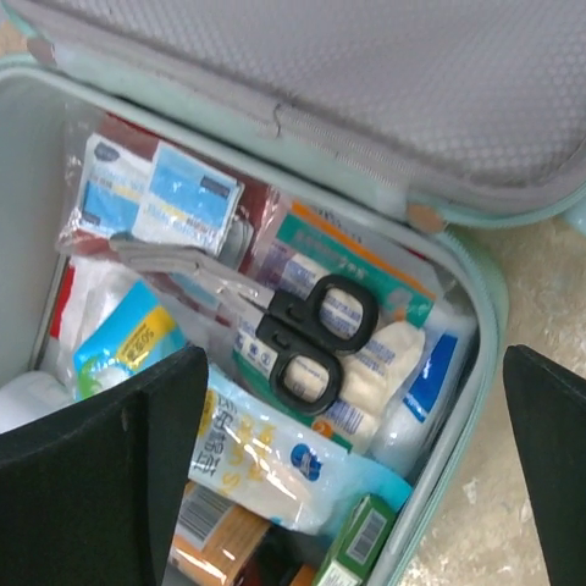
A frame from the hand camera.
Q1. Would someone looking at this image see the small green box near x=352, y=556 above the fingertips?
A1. No.

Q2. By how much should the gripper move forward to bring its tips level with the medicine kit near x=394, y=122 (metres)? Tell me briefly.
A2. About 0.068 meters, forward only.

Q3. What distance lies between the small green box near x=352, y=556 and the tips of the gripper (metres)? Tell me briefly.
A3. About 0.110 meters from the small green box near x=352, y=556.

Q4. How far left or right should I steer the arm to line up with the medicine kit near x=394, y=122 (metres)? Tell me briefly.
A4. 0.013 meters to the right, roughly.

